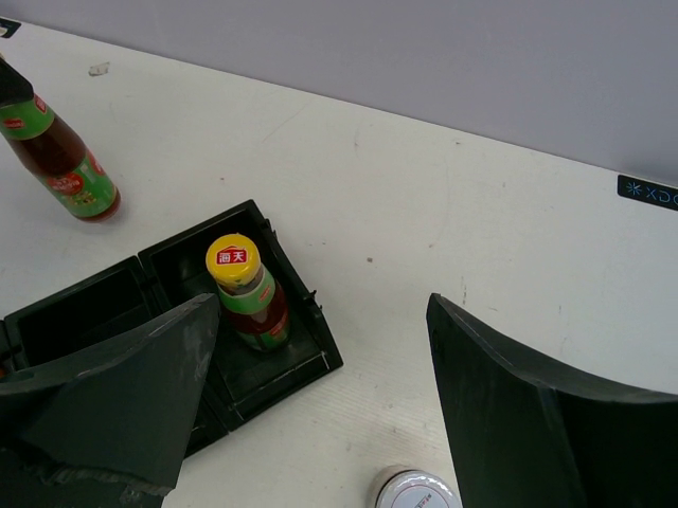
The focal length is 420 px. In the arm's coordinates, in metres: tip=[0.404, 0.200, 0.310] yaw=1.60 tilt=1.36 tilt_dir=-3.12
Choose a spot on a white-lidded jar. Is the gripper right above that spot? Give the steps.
White-lidded jar: at (414, 490)
Where the gripper would land: (330, 409)
Offset right in the image ≈ 0.062 m
Offset up in the image ≈ -0.067 m
Image right, in the arm's axes = (cos(yaw), sin(yaw)) = (cos(1.60), sin(1.60)) = (-0.029, 1.000)
Image up, in the arm's axes = (-sin(yaw), cos(yaw)) = (-1.000, -0.029)
Move = offset right × image right + offset up × image up = 0.062 × (-0.029, 1.000) + (-0.067) × (-1.000, -0.029) = (0.065, 0.064) m
Target = tip + move = (0.404, 0.200) + (0.065, 0.064) = (0.469, 0.264) m
Distance to move = √(0.065² + 0.064²) = 0.091 m
Lined up (within 0.02 m)? 0.091 ≥ 0.02, so no
